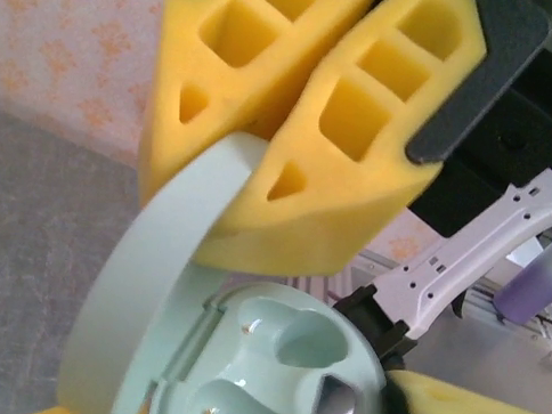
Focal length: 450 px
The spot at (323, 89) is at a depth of 7 centimetres.
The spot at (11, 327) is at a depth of 42 centimetres.
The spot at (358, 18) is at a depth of 9 centimetres.
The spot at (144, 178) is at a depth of 7 centimetres.
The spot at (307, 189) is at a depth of 7 centimetres.
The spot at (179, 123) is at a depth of 7 centimetres.
